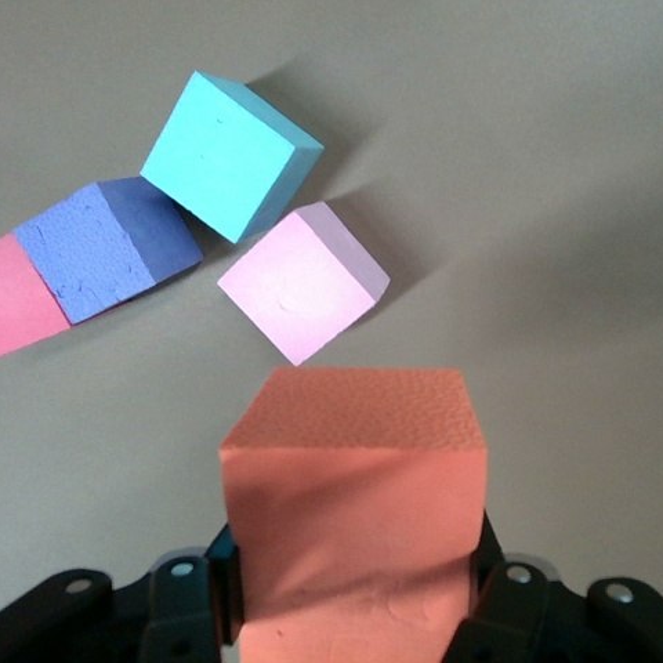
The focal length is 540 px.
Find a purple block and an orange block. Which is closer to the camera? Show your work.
Purple block: at (118, 238), depth ≈ 28.0 cm
Orange block: at (354, 468), depth ≈ 12.0 cm
Depths: 12.0 < 28.0
Closer to the camera: orange block
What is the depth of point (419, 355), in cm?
34.9
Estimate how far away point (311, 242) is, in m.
0.272
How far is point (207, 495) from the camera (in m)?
0.404
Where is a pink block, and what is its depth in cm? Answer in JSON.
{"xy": [307, 279], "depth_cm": 27.8}
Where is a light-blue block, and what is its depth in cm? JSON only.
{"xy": [228, 155], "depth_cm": 26.0}
